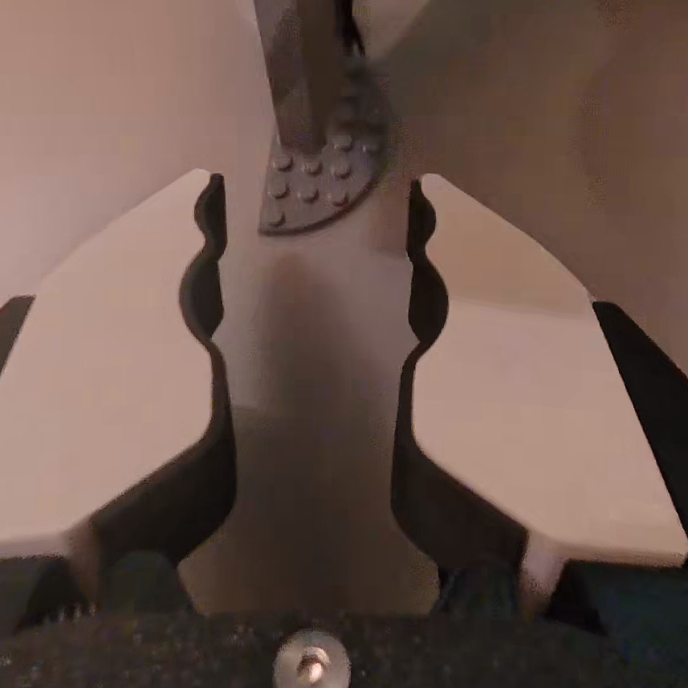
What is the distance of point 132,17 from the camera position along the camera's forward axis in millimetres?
177

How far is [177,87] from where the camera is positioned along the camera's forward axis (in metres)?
0.175

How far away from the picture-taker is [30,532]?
0.065 meters

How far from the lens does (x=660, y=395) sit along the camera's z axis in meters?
0.082

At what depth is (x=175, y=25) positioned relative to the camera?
0.178 m

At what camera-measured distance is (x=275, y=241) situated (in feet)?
0.561

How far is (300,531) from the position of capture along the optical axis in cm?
16.2

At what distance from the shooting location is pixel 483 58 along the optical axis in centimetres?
18.3

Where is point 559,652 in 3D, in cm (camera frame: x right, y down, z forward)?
(1.7, 2.3, 5.7)

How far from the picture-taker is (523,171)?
178 mm

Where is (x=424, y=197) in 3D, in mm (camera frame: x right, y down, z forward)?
(14, -27, 115)
